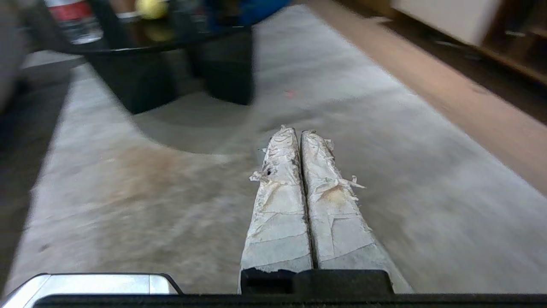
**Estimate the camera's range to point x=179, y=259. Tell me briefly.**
It's roughly 75.4 cm from the lens.

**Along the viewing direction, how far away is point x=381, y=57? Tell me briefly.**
Approximately 147.3 cm.

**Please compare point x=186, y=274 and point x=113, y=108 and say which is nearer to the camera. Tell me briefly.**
Point x=186, y=274, it seems.

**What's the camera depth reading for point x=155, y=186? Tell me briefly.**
Looks like 93.4 cm.

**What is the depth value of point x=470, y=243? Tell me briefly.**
That's 73.7 cm.

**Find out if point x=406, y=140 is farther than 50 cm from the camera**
Yep.

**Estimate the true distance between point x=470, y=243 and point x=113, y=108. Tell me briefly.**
145.5 cm

